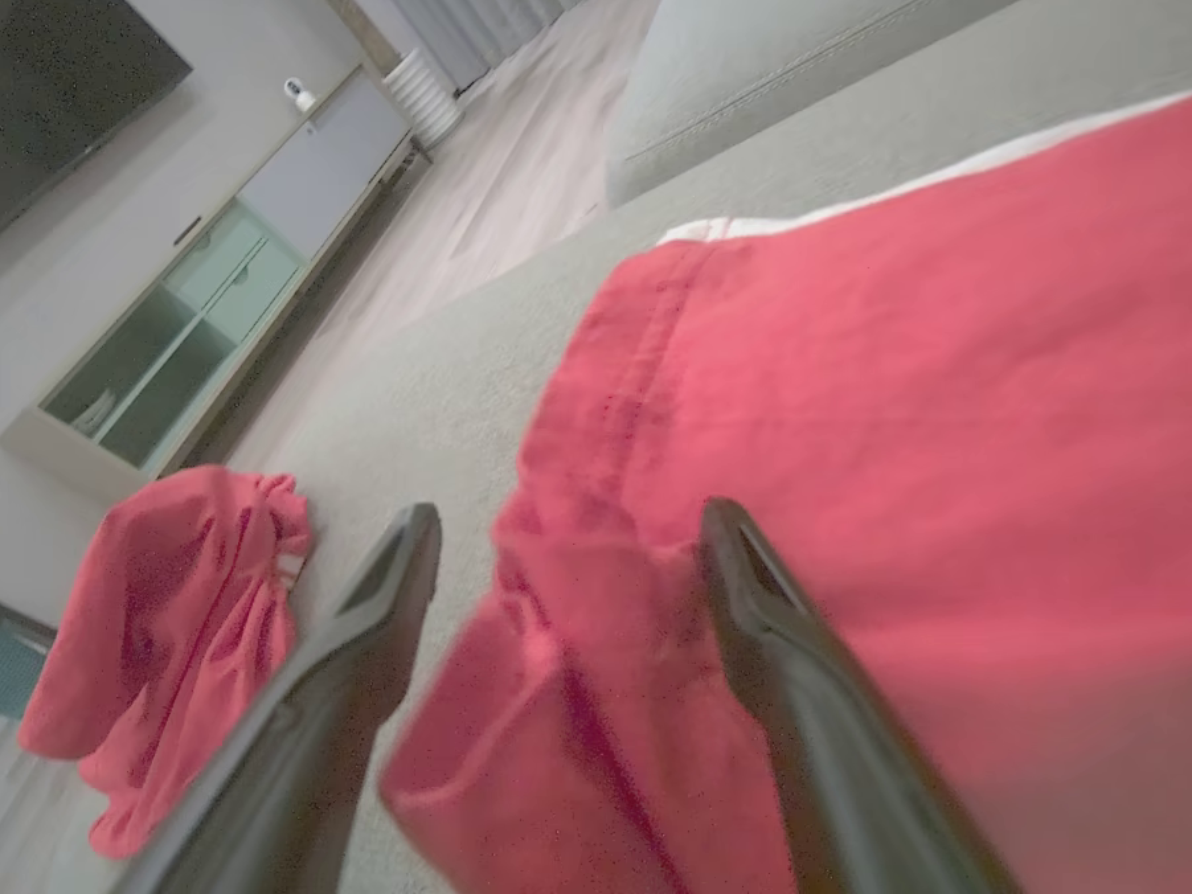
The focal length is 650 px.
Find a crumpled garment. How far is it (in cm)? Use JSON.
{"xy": [166, 605], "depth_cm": 26.7}
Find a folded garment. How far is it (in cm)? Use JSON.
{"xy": [971, 404], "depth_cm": 9.5}
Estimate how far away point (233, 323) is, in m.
2.13
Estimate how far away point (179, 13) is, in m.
2.50
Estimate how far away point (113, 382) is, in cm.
190.1
